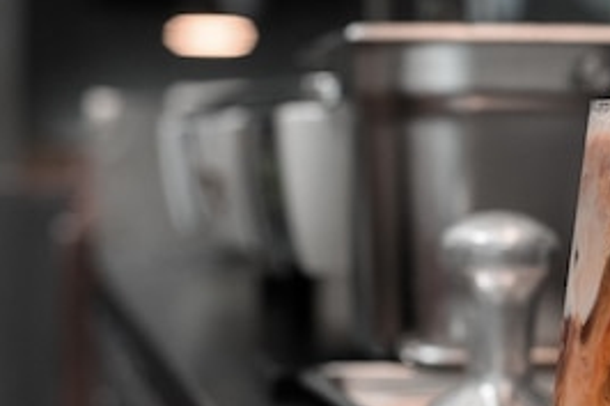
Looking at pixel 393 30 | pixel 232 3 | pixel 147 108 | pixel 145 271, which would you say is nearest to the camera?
pixel 393 30

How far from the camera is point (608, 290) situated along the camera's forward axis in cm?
57

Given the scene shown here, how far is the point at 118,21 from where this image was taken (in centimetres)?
442

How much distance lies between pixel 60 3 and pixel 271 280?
278 cm

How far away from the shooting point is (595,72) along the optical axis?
1042 millimetres

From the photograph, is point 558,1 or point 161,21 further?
point 161,21

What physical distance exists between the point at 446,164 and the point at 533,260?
0.79 feet

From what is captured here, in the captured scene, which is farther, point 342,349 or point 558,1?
point 558,1

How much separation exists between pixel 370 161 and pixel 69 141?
3.35 metres

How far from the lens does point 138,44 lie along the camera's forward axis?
4.40 meters

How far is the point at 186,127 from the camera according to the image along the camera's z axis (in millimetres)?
2031

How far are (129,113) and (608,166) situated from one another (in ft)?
6.52

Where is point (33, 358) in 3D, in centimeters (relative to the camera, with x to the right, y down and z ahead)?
(-40, 23, 279)

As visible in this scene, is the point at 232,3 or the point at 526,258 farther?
the point at 232,3

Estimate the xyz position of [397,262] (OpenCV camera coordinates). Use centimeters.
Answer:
(5, 3, 106)

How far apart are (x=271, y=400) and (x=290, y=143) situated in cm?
52

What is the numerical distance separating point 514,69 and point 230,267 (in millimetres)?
1134

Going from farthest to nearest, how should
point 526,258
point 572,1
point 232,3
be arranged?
point 232,3, point 572,1, point 526,258

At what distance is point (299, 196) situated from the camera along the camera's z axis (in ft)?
4.77

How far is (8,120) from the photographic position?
11.5 ft

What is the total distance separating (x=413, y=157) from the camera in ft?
3.46

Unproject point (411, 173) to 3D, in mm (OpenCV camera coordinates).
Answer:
(60, -17, 1056)

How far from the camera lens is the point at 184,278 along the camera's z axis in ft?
6.44
